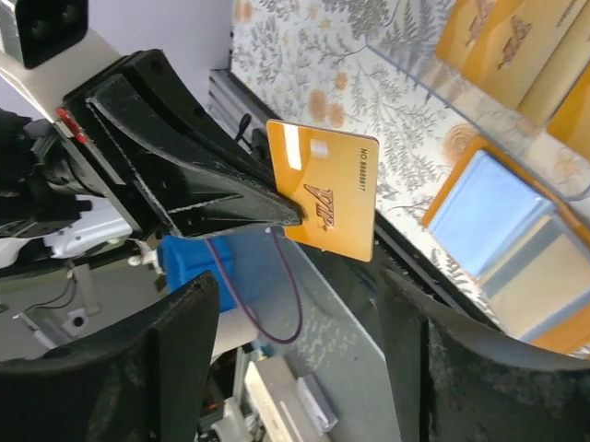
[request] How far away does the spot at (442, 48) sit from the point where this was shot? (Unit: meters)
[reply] About 0.318 m from the camera.
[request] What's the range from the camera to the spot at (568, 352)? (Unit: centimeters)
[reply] Maybe 27.7 cm.
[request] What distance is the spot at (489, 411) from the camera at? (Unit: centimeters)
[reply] 6.1 cm, roughly.
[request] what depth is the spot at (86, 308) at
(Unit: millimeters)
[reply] It's about 894 mm away.
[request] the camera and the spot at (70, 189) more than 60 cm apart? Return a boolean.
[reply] false
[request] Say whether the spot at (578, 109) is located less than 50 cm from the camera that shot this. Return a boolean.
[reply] true
